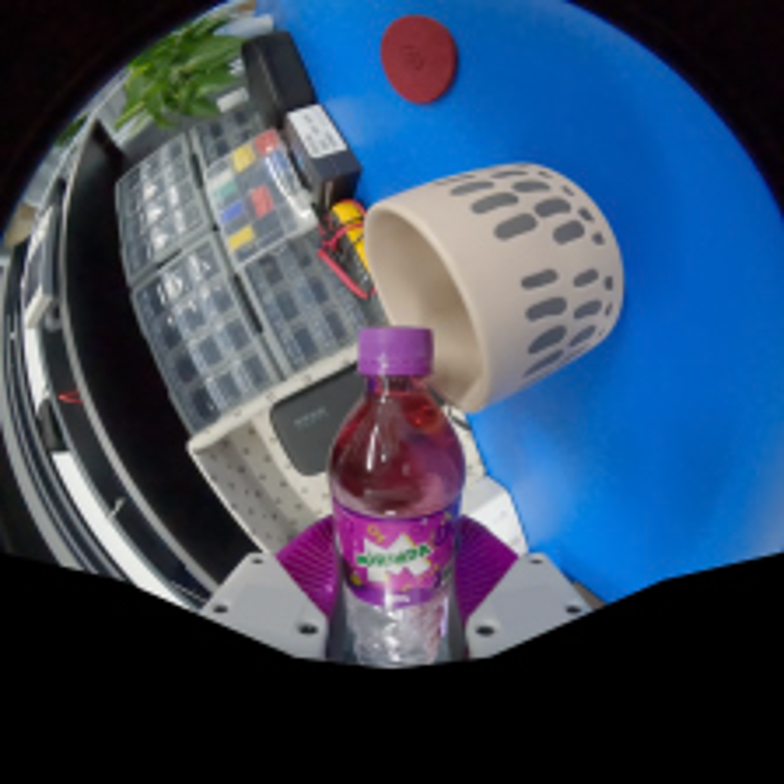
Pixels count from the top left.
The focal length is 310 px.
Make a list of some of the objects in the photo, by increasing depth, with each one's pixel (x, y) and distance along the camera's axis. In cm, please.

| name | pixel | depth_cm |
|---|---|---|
| beige perforated basket | [516, 274] | 8.0 |
| black box | [323, 159] | 27.2 |
| yellow multimeter | [348, 215] | 32.5 |
| clear plastic organizer box | [257, 201] | 32.7 |
| clear plastic organizer box | [208, 348] | 39.4 |
| beige plastic tray | [239, 456] | 41.2 |
| clear plastic organizer box | [306, 313] | 42.6 |

